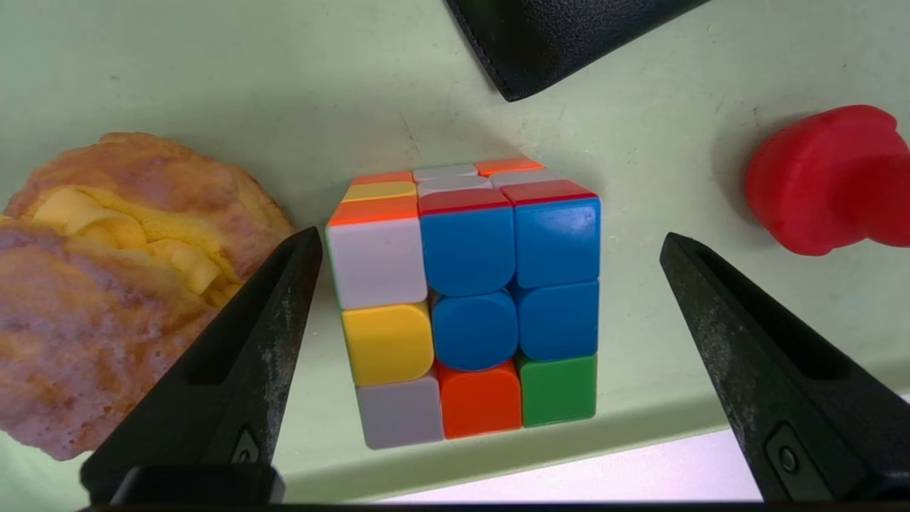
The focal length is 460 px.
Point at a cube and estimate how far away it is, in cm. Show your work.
Pixel: (466, 301)
Edges: (434, 336), (517, 328)
Size in pixels = sqrt((517 - 434)**2 + (336 - 328)**2) = 83 px
Real size ~ 1.8 cm
Depth = focal length * real size / size in pixels = 460 * 1.8 / 83 = 10.0 cm
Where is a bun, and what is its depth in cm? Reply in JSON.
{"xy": [107, 284], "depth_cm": 8.9}
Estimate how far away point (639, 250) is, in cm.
15.9
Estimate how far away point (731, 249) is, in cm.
16.3
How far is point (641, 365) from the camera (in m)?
0.17
